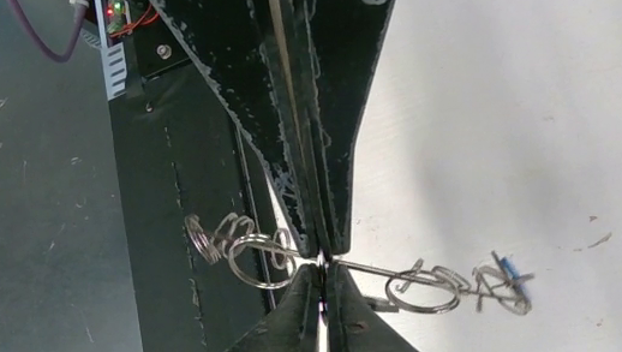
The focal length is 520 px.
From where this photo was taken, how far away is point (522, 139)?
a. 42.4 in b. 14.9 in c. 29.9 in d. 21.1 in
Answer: b
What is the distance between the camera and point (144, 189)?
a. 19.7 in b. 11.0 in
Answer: a
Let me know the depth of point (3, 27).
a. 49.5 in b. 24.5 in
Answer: b
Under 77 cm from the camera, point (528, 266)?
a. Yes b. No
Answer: a
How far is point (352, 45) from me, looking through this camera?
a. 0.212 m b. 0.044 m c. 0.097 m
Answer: c
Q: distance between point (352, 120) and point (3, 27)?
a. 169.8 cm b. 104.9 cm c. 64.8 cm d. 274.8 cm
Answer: c
